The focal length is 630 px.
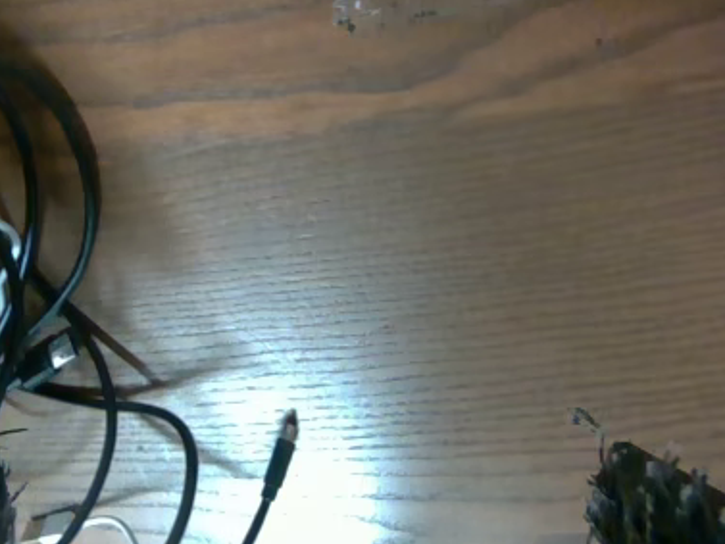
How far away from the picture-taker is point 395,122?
247 millimetres

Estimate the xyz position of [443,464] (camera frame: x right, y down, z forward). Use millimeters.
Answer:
(35, 84, 277)

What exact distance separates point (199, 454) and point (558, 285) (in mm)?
172

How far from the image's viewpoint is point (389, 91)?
0.801ft

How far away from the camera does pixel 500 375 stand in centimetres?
26.8

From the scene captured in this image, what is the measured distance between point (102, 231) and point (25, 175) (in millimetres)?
39

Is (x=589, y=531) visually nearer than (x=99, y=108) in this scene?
No

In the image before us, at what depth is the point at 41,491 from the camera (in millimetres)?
283

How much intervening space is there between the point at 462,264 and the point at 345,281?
4.8 centimetres

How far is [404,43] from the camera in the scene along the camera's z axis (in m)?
0.24

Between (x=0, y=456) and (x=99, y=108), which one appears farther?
(x=0, y=456)

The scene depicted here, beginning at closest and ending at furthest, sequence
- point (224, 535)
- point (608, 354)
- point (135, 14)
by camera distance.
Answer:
point (135, 14) < point (608, 354) < point (224, 535)

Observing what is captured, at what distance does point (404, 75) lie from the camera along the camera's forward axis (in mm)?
243

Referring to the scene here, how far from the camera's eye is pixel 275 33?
240mm

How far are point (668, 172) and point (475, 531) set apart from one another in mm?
169

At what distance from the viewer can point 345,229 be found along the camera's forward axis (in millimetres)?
256

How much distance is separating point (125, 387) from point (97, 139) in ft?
0.36

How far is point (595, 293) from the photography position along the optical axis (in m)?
0.26

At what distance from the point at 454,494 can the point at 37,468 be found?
7.74 inches

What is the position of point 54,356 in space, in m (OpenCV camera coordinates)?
(-0.137, 0.038, 0.262)

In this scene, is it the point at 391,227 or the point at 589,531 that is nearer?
the point at 391,227

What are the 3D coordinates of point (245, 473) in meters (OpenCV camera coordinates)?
(-0.054, 0.093, 0.279)

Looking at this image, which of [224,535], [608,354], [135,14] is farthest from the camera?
[224,535]
